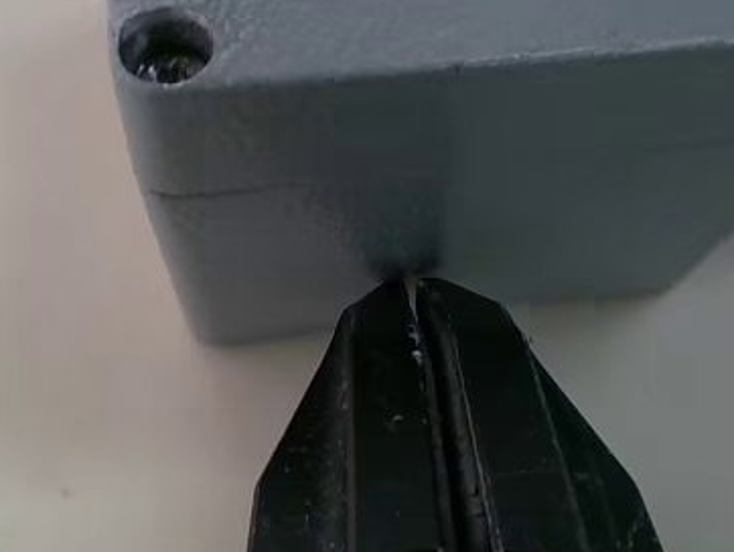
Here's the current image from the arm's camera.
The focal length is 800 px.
Depth-wise, point column 313, row 17 or point column 242, row 272: which comes first? Answer in a sentence. In the comparison between point column 313, row 17 and point column 242, row 272, the closer to the camera is point column 313, row 17.
Distance of point column 544, row 408 relative to point column 313, row 17? Answer in a sentence. The segment joining point column 313, row 17 and point column 544, row 408 has a length of 4.1cm.
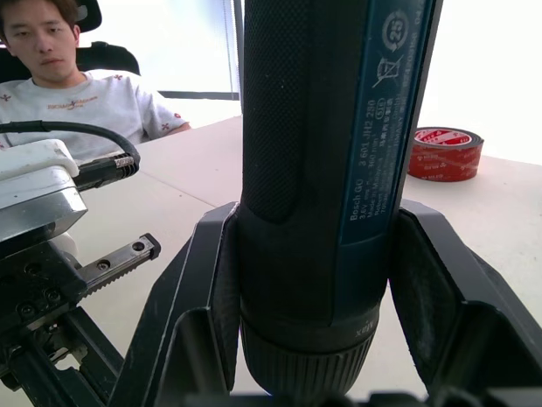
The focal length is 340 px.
Depth-wise, point column 56, row 106 or point column 290, row 188: which comes first? Answer in a sentence. In the comparison between point column 56, row 106 and point column 290, row 188, the closer to the camera is point column 290, row 188.
Distance of point column 60, row 151 relative to point column 322, row 337? Answer in a sentence. The segment joining point column 322, row 337 and point column 60, row 151 has a length of 8.8cm.
